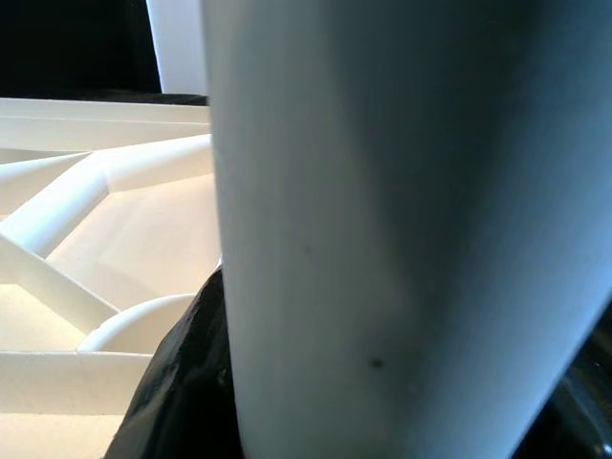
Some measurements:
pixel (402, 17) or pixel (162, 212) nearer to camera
pixel (402, 17)
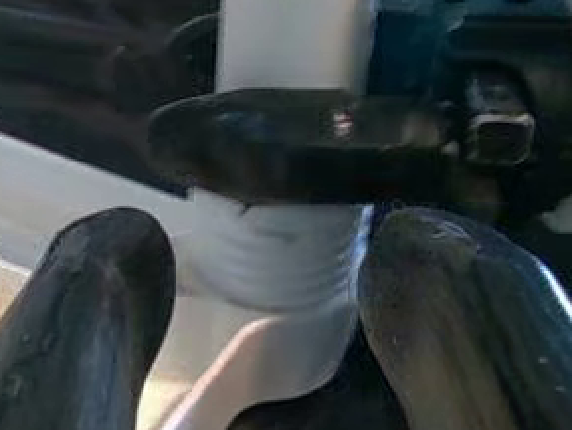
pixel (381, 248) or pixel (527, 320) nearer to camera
pixel (527, 320)
